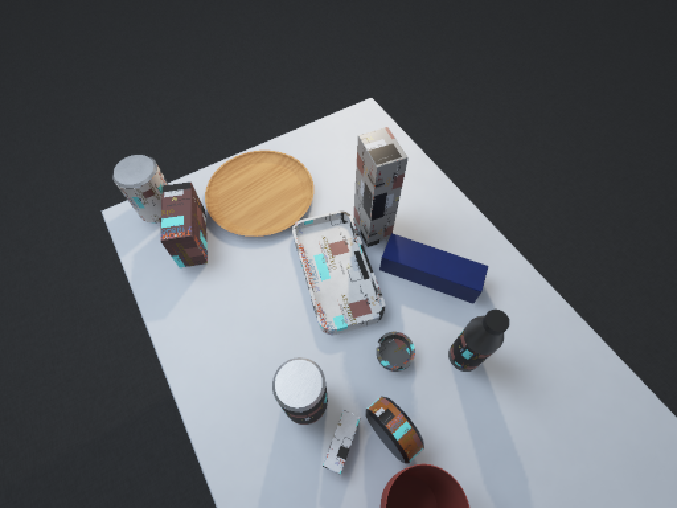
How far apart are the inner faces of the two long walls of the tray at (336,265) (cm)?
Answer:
10.2
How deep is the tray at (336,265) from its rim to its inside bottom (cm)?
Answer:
2.0
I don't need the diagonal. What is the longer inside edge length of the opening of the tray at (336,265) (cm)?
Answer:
20.7
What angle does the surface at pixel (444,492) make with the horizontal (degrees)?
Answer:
86
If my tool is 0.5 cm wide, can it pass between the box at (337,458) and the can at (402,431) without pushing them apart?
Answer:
yep
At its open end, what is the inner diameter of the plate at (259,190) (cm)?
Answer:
20.1
